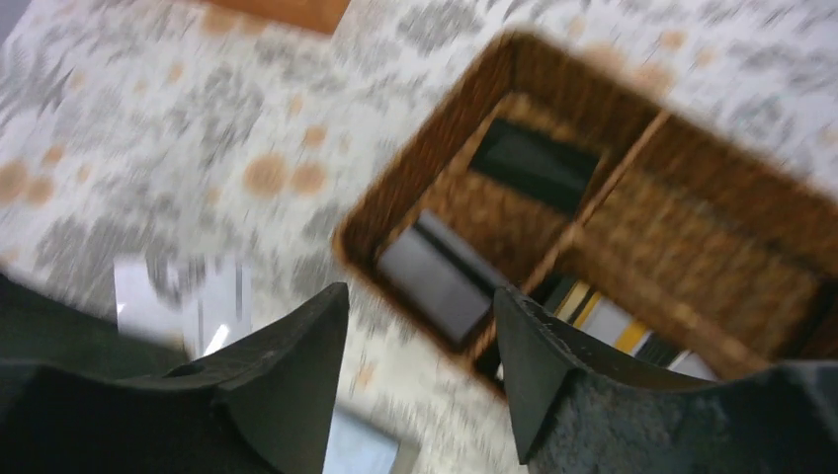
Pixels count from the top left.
Q1. Could you work out how far sideways the hand has to go to line up with the basket at pixel [711, 257]?
A1. 19.6 centimeters right

Q2. Going 18 centimeters along the direction the fingers point: short of the basket at pixel [711, 257] still? Write 1 for yes and 0 for no.
A2. 0

